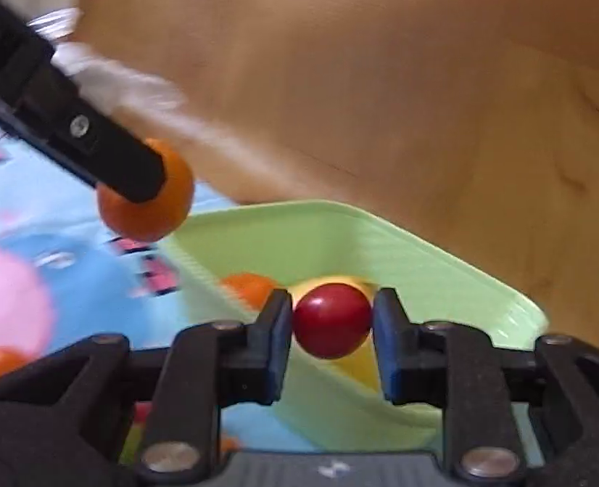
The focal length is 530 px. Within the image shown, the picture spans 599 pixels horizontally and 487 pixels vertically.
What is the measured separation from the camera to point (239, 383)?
3.83 inches

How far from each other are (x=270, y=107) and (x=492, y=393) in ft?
1.41

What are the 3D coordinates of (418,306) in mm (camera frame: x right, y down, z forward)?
(74, 41, 337)

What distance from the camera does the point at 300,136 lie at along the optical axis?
1.522ft

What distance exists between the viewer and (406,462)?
59 mm

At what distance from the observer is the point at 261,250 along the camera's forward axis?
1.080 ft

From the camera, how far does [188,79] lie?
0.54 meters

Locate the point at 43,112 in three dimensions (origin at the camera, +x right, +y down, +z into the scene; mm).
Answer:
(-59, -28, 112)

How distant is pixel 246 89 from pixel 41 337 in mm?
323

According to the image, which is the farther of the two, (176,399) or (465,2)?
(465,2)

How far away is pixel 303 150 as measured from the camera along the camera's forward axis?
0.47 metres

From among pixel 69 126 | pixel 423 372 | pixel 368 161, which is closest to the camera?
pixel 423 372

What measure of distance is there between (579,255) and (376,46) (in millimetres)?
218

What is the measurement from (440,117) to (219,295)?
240mm

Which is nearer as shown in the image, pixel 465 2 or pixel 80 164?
pixel 80 164

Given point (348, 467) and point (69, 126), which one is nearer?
point (348, 467)

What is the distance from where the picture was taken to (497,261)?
385 mm

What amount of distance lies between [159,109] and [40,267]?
0.27 m

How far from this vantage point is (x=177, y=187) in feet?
0.53

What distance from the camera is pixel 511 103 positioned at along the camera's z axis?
34.4cm

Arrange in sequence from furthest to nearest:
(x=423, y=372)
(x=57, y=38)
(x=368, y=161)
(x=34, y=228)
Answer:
(x=57, y=38), (x=368, y=161), (x=34, y=228), (x=423, y=372)

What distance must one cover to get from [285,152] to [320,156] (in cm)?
3.8

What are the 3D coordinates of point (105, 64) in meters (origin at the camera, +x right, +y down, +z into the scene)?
(-0.192, -0.169, 0.485)
